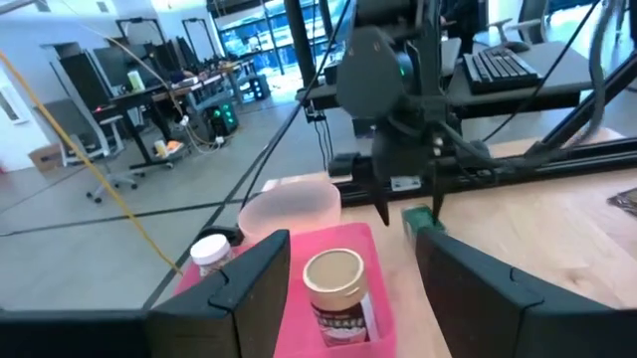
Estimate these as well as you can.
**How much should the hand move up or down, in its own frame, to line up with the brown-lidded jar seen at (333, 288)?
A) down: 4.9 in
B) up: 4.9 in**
A) down: 4.9 in

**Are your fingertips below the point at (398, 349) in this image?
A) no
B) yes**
A) no

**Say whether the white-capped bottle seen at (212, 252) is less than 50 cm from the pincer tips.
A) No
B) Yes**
B) Yes

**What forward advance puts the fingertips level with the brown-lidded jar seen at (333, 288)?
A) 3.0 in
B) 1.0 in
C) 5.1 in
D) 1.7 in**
C) 5.1 in

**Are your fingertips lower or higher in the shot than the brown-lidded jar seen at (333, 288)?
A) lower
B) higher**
B) higher

